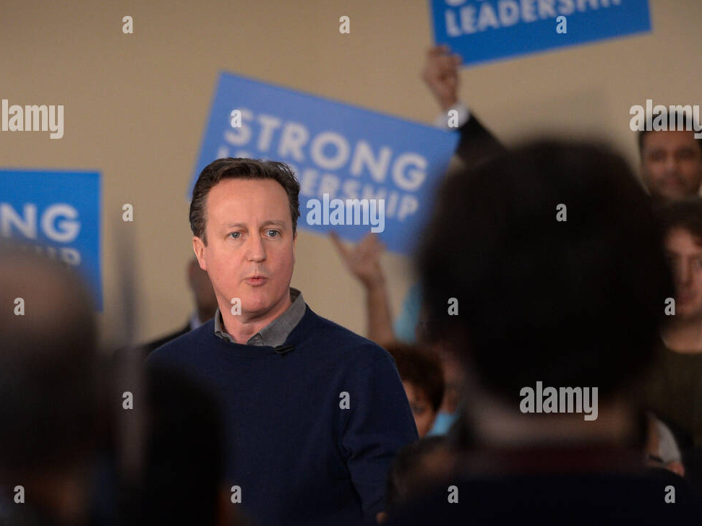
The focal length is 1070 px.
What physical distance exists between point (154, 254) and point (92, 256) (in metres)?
0.17

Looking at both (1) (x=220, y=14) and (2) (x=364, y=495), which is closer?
(2) (x=364, y=495)

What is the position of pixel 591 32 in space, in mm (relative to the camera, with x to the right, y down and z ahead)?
(695, -665, 3082)

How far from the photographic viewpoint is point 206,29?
3094 mm

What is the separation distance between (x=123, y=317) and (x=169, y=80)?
70cm

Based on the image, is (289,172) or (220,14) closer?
(289,172)

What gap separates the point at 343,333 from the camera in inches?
88.1

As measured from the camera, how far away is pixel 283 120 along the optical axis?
9.92ft

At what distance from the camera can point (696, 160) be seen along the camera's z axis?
2.92m

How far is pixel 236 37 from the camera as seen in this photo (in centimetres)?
309

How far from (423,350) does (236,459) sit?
2.44 feet

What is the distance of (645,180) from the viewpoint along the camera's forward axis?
2.82m

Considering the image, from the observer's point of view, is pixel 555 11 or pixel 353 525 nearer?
pixel 353 525

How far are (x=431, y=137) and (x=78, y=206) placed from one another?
3.32ft

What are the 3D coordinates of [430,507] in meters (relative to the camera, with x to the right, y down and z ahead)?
(0.07, 0.20, 0.88)

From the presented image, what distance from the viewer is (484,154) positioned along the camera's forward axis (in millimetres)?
2955

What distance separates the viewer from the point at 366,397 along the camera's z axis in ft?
6.81

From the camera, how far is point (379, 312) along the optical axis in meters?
2.97

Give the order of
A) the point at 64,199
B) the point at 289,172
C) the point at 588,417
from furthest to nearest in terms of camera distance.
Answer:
the point at 64,199, the point at 289,172, the point at 588,417

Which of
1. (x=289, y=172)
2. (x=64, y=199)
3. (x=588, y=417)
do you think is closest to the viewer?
(x=588, y=417)

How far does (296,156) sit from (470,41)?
62cm

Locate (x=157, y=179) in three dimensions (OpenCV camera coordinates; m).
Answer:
(-0.55, -0.24, 3.04)

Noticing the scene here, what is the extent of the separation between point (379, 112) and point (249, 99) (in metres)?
0.37
